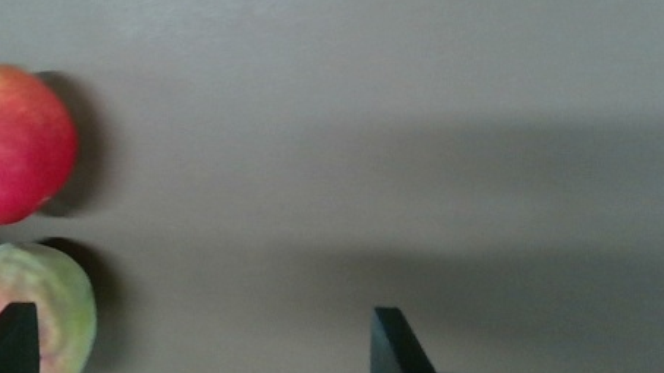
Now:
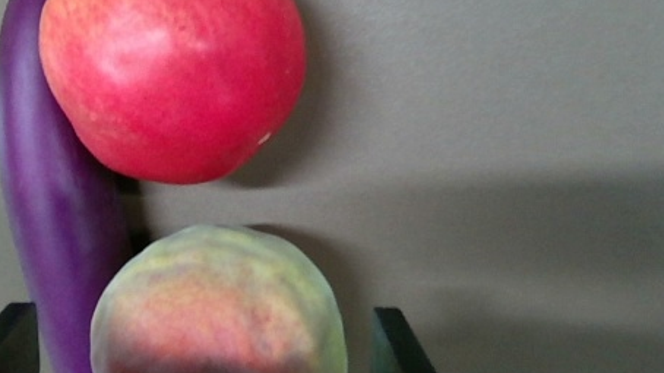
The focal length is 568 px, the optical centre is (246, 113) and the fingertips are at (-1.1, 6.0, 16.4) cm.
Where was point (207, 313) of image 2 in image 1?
out of view
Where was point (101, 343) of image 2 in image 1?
out of view
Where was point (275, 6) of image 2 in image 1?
[41, 132]
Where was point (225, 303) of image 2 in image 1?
[3, 298]
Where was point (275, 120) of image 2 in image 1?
[47, 193]
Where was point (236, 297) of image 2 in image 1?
[9, 295]
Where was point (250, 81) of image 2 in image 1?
[20, 179]
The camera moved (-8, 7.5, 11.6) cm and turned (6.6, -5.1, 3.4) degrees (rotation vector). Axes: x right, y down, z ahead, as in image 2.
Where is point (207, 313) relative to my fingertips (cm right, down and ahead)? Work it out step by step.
In image 1: out of view, so can't triangulate
Depth by eye ≈ 15.0 cm
Right of the camera = (x - centre x) × depth / focal length = (207 - 246) × 15.0 / 568 = -1.0 cm
Down from the camera = (y - centre y) × depth / focal length = (313 - 113) × 15.0 / 568 = 5.3 cm
Offset = (right, down, depth) - fingertips = (-1.0, 5.3, 15.0) - (-1.1, 6.0, 16.4) = (0.1, -0.7, -1.4) cm
Is that point where the fingertips would close? yes
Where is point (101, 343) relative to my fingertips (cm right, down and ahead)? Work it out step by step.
In image 1: out of view, so can't triangulate
Depth by eye ≈ 15.8 cm
Right of the camera = (x - centre x) × depth / focal length = (101 - 246) × 15.8 / 568 = -4.0 cm
Down from the camera = (y - centre y) × depth / focal length = (343 - 113) × 15.8 / 568 = 6.4 cm
Offset = (right, down, depth) - fingertips = (-4.0, 6.4, 15.8) - (-1.1, 6.0, 16.4) = (-2.9, 0.4, -0.6) cm
Is that point where the fingertips would close? maybe
